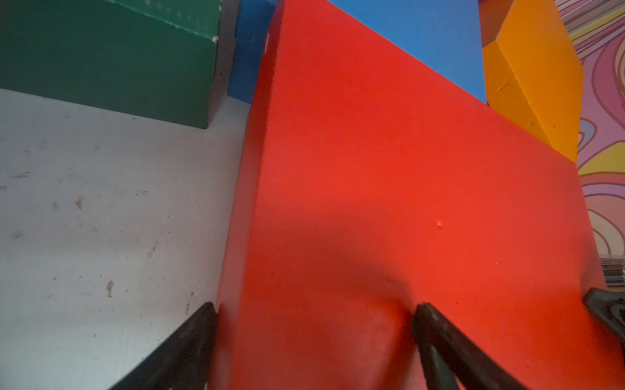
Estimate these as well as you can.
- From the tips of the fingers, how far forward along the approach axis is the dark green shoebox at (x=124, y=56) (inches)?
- Approx. 3.0 inches.
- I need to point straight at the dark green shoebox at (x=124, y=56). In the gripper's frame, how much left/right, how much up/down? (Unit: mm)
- Left: 104 millimetres and up: 96 millimetres.
